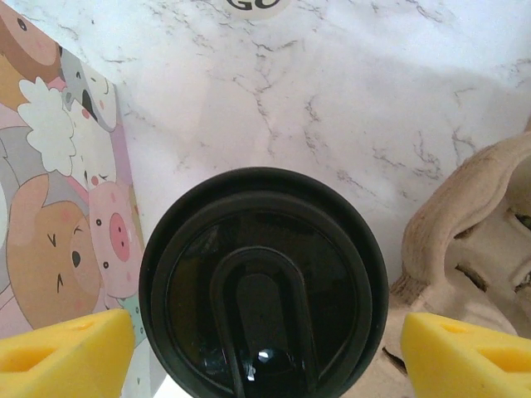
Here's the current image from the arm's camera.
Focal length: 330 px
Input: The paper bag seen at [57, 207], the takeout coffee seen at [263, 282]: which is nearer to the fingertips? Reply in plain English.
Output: Go with the takeout coffee.
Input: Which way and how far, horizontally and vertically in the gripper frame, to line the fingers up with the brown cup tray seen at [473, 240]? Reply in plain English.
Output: The sideways and vertical offset from the gripper's axis to the brown cup tray seen at [473, 240] is 4.6 inches right and 1.1 inches down.
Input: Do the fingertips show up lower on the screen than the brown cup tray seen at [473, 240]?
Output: Yes.
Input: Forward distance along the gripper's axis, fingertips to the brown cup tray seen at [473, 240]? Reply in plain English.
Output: The brown cup tray seen at [473, 240] is 3.5 inches ahead.
